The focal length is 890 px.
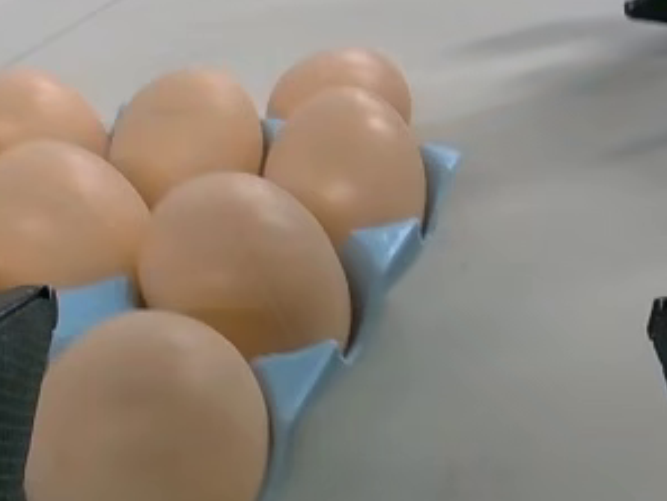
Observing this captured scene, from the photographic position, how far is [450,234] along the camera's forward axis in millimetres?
264

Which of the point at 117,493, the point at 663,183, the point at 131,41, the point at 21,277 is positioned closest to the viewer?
the point at 117,493

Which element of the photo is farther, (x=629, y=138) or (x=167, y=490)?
(x=629, y=138)

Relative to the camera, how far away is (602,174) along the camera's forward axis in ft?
0.93

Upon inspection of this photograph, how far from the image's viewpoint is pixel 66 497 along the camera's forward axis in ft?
0.48

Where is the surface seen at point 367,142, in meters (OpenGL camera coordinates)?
(0.008, 0.027, -0.222)

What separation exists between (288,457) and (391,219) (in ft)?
0.21

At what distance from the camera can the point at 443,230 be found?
0.27 metres

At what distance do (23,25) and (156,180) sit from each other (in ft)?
0.86

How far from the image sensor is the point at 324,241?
0.648 ft

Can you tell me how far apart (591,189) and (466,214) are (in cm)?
4.0

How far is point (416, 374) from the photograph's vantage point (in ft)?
0.73

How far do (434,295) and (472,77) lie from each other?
0.427 ft

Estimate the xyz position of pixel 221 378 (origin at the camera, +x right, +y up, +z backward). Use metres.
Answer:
(-0.020, -0.023, -0.159)

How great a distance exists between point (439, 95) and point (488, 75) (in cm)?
2.5

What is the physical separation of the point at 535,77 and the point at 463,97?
3.1 centimetres

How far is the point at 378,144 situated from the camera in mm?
223

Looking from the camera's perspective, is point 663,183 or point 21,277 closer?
point 21,277

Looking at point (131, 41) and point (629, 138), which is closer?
point (629, 138)

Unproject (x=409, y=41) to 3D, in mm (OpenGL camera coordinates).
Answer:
(32, 89, -381)

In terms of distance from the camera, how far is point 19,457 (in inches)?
3.57

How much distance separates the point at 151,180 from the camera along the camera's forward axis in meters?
0.23

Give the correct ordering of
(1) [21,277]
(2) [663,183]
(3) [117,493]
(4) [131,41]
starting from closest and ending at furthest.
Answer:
1. (3) [117,493]
2. (1) [21,277]
3. (2) [663,183]
4. (4) [131,41]
